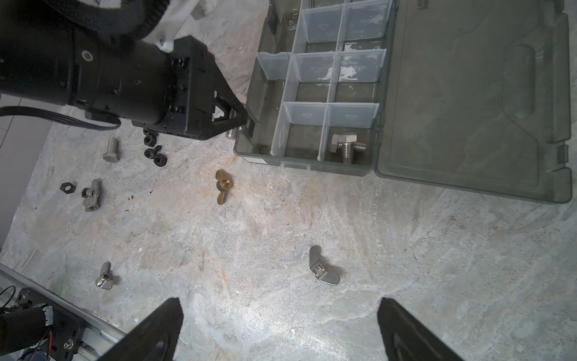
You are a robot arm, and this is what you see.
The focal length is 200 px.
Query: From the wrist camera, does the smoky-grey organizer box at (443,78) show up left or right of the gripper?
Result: right
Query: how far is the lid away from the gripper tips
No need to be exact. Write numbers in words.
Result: thirteen inches
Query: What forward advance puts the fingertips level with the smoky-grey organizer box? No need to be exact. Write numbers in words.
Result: ten inches
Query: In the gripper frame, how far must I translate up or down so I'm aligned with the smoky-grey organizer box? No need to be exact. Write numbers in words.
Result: up by four inches
